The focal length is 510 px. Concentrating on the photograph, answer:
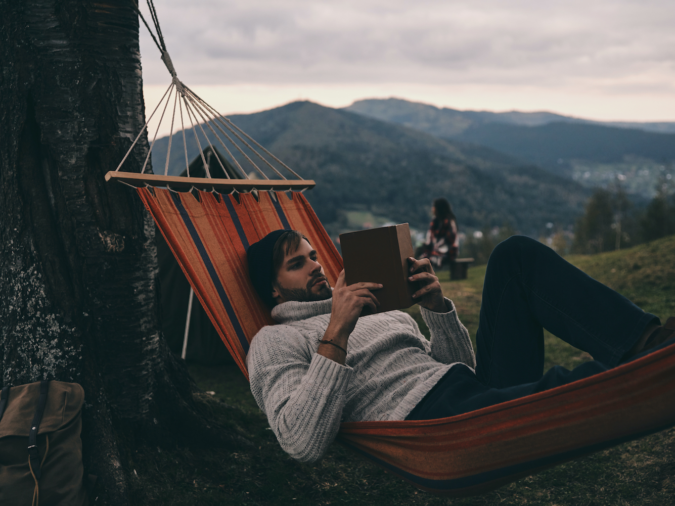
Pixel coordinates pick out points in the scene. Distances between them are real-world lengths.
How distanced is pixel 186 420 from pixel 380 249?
1.24 m

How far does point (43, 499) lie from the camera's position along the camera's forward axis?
5.48 feet

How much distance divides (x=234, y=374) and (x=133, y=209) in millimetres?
2142

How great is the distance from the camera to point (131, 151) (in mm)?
2110

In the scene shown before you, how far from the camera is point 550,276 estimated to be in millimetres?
1581

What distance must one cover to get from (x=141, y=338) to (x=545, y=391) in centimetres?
157

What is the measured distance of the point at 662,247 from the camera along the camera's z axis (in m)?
6.78

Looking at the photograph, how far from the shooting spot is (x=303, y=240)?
2125 mm

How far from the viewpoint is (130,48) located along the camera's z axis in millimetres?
2098

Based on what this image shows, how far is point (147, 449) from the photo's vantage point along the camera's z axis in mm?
2074

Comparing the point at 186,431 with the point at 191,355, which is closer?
the point at 186,431

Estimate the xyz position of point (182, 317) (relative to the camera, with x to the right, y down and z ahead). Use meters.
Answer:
(-1.30, 0.54, 4.31)

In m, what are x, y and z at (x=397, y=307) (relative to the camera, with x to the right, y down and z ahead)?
(0.20, 0.18, 1.65)

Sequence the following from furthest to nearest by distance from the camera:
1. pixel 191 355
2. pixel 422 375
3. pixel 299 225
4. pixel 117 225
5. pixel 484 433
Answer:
1. pixel 191 355
2. pixel 299 225
3. pixel 117 225
4. pixel 422 375
5. pixel 484 433

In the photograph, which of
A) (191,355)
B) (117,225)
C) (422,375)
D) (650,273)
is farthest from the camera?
(650,273)

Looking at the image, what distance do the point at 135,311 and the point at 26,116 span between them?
0.84 meters

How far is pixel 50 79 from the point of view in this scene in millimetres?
1946

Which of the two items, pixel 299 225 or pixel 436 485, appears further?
pixel 299 225

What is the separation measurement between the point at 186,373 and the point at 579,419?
5.86 ft

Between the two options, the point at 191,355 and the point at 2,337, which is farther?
the point at 191,355

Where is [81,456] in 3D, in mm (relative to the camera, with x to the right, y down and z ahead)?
(-893, 708, 1798)

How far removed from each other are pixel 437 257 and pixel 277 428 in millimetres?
7342

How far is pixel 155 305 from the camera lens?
7.15 feet
